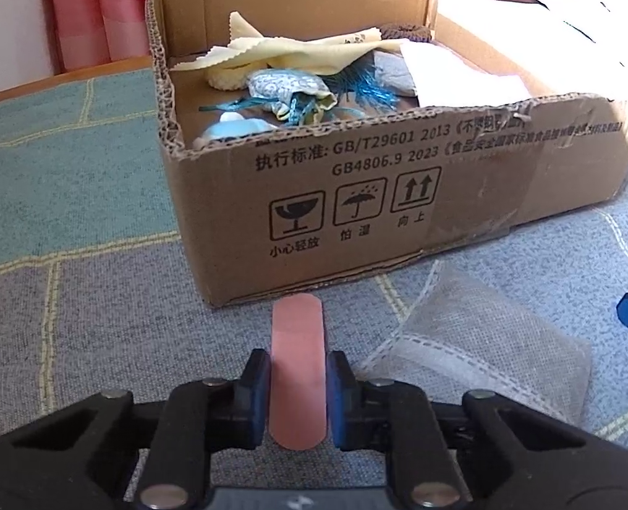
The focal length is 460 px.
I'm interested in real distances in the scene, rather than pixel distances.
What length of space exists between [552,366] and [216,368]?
12.7 cm

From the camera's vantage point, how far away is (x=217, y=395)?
0.10 meters

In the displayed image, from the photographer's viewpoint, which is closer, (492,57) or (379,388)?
(379,388)

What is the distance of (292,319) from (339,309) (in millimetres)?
25

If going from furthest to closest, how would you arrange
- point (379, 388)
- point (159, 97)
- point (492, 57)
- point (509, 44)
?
point (492, 57) > point (509, 44) > point (159, 97) > point (379, 388)

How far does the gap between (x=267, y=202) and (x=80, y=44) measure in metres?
0.67

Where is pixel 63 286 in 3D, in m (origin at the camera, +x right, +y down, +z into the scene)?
(-0.113, 0.014, 0.186)

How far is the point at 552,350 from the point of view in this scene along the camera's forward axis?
16.0 cm

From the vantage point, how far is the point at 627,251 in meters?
0.22

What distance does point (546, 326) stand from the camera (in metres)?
0.18

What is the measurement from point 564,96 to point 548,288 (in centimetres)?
9.0

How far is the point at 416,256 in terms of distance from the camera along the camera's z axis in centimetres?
20.2

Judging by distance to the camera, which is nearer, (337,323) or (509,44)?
(337,323)

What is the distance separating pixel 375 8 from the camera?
355mm

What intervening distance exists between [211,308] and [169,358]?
0.092 feet

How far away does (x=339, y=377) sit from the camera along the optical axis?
0.360 ft

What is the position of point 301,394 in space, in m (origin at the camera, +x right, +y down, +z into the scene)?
(-0.004, 0.045, 0.143)

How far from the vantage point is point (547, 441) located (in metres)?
0.07

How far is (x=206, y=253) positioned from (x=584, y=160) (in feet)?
0.61

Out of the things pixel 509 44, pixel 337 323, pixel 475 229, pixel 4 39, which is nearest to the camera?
pixel 337 323

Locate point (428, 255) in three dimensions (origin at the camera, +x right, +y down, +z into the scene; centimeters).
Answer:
(5.3, 0.0, 21.1)

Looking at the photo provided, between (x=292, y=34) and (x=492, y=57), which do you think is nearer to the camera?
(x=492, y=57)

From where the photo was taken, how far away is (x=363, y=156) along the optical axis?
15.0 cm
